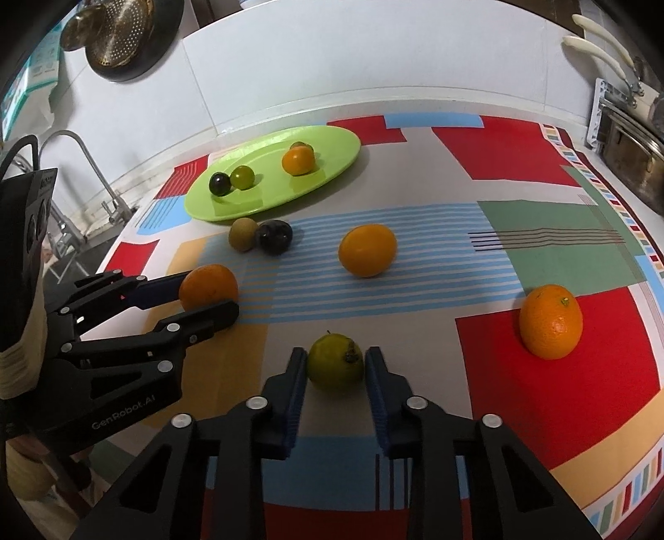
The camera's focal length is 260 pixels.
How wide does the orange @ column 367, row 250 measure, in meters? I'd estimate 0.034 m.
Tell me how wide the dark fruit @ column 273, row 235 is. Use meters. Around 0.027 m, I'd say.
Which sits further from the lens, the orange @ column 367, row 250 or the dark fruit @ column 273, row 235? The dark fruit lies farther out.
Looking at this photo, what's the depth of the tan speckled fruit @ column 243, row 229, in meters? About 0.185 m.
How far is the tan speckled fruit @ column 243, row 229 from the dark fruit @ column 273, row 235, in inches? About 1.2 in.
